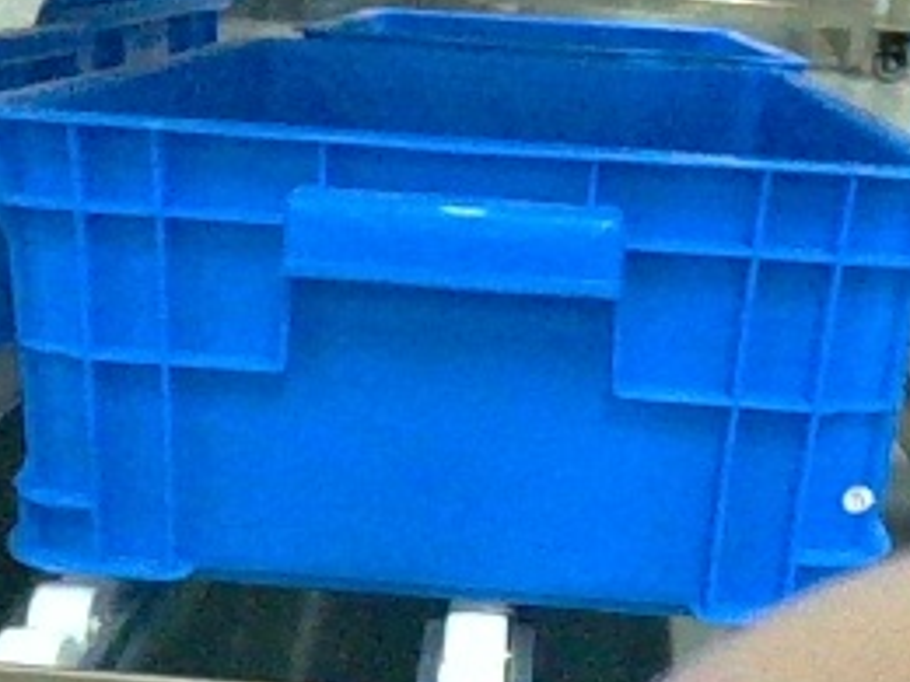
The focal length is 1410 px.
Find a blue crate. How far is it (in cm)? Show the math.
Location: (428, 316)
Opposite edges: (17, 289), (907, 351)
Size in the image = √((907 − 17)² + (351 − 289)²) = 892 px
Actual size ≈ 29.5 cm
Distance from the camera = focal length × actual size ÷ size in the image = 1410 × 29.5 ÷ 892 = 46.6 cm
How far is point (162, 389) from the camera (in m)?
0.477
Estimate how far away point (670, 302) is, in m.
0.459
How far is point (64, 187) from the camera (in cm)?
45.5
